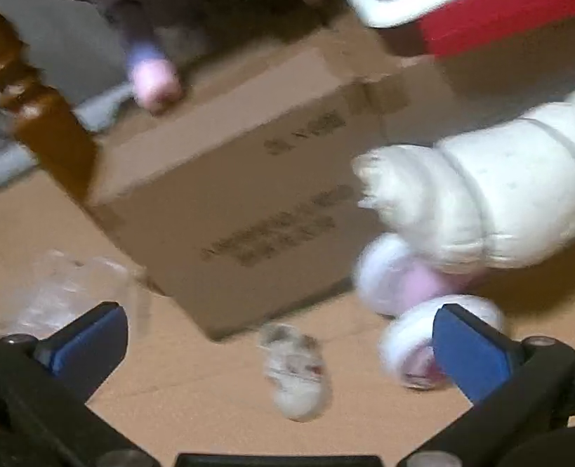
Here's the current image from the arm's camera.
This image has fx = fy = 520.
In this picture, how far from the camera is the surface at [411, 3], in meters?
0.452 metres
Compute the depth of the surface at [359, 277] in camera coordinates. In meters, please.
0.623 metres
Check: the surface at [414, 244] nearer than 1 metre to camera?
Yep
distance from camera to the surface at [304, 254], in meters?
0.689 metres
distance from the surface at [142, 428] to the surface at [411, 3], in meters?
0.671 metres
What's the range from the camera to the surface at [296, 375], in meters?
0.647 metres
